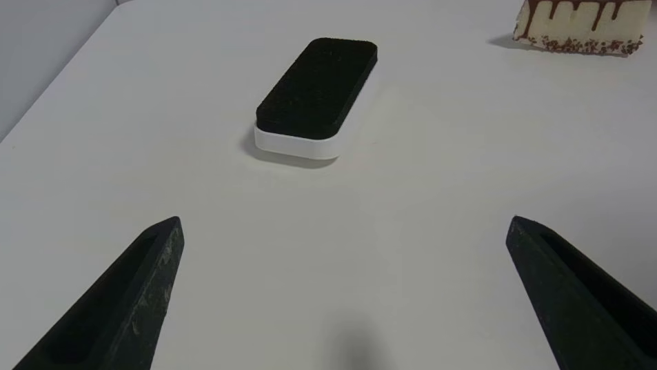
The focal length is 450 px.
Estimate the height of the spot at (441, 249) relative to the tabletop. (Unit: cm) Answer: 0.0
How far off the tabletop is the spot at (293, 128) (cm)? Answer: 2.4
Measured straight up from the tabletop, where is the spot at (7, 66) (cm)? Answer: 3.5
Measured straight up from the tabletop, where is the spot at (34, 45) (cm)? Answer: 3.1
